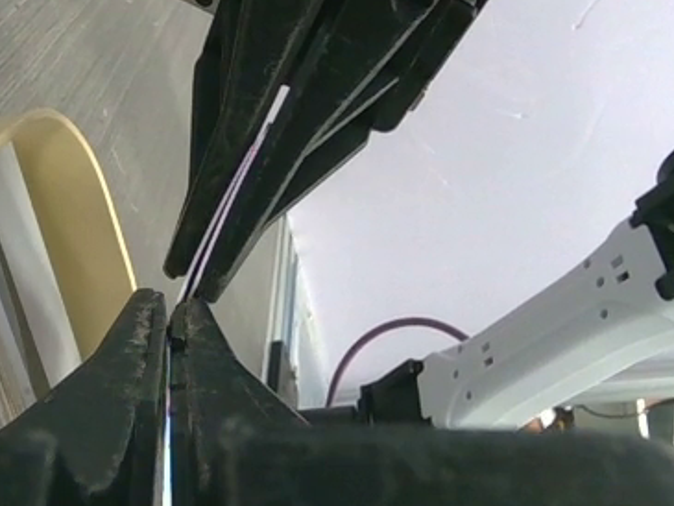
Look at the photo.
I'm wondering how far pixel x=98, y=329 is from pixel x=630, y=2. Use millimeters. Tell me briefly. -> The distance separating pixel x=630, y=2 and pixel x=98, y=329 is roughly 647 mm.
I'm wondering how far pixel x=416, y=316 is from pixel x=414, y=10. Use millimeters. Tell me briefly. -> The distance separating pixel x=414, y=10 and pixel x=416, y=316 is roughly 800 mm.
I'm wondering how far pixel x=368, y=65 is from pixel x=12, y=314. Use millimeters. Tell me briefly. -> The distance separating pixel x=12, y=314 and pixel x=368, y=65 is roughly 103 mm.
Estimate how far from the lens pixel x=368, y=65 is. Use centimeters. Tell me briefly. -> The estimated depth of pixel x=368, y=65 from the camera is 17.8 cm.
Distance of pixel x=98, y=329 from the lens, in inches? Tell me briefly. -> From where the picture was taken, pixel x=98, y=329 is about 10.0 in away.
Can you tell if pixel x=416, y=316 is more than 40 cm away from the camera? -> yes
